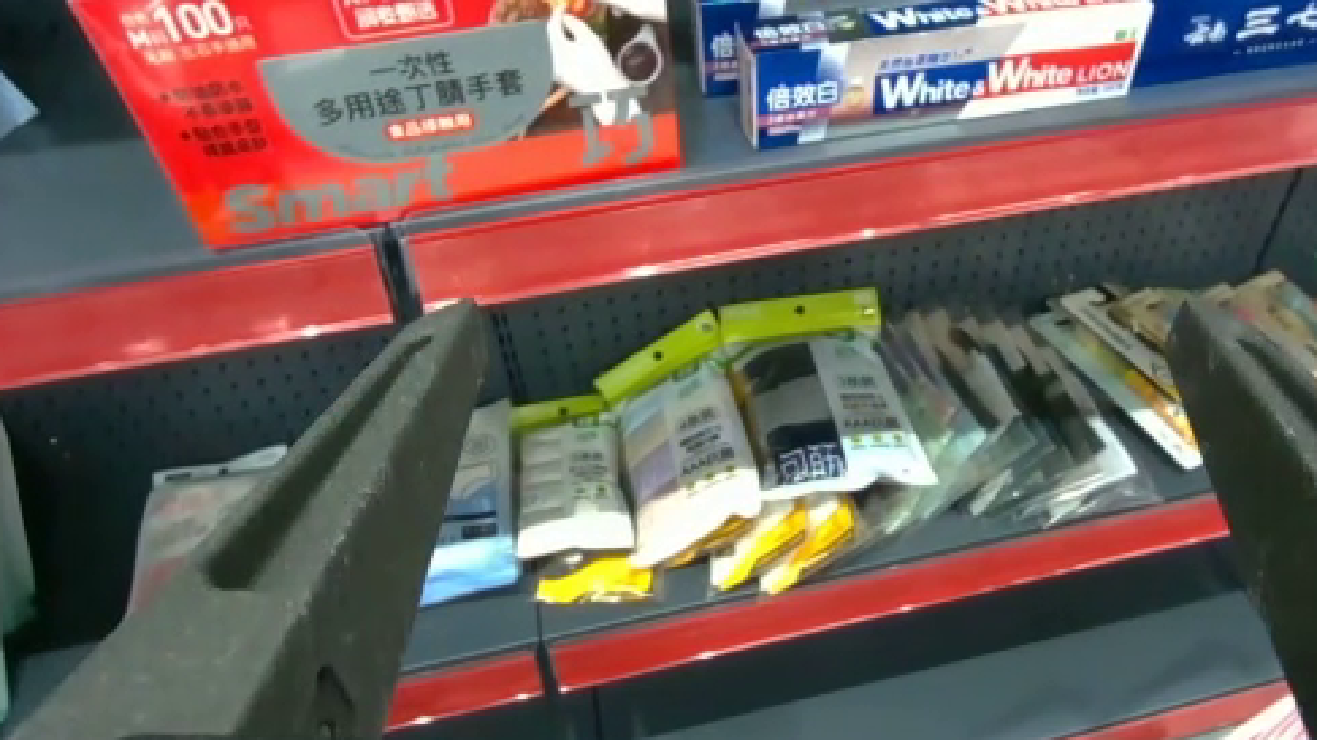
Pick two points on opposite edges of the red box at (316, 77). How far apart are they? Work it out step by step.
True size ≈ 22.7 cm
Endpoints: (127, 101), (667, 35)
Apparent size = sqrt((667 - 127)^2 + (101 - 35)^2) = 544 px
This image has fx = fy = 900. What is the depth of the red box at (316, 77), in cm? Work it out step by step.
Distance = focal length * true size / apparent size = 900 * 22.7 / 544 = 37.6 cm
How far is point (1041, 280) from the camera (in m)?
0.951
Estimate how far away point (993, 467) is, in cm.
76.7
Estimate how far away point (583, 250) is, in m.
0.443
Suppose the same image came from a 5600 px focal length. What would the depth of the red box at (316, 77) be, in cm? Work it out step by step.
Distance = focal length * true size / apparent size = 5600 * 22.7 / 544 = 233.7 cm
